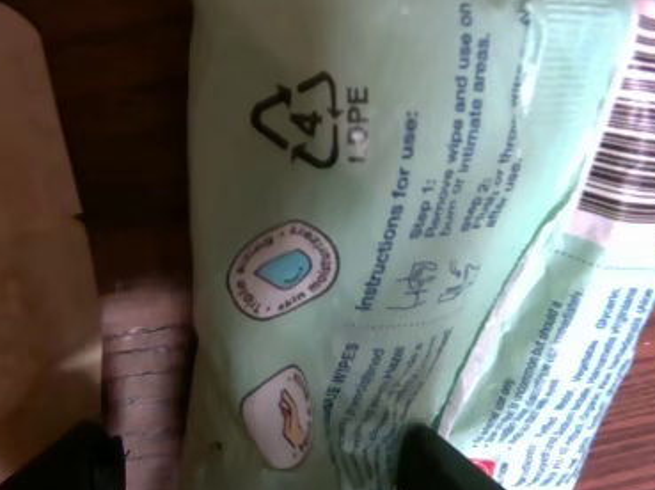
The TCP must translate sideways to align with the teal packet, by 0.027 meters to the right.
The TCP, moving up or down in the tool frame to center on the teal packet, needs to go 0.059 meters up.
